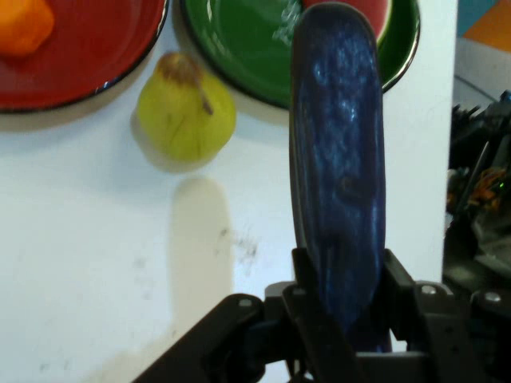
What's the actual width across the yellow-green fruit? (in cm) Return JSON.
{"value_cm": 7.4}

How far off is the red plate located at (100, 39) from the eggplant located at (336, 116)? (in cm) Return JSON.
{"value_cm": 32.6}

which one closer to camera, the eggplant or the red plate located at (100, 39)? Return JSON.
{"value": "eggplant"}

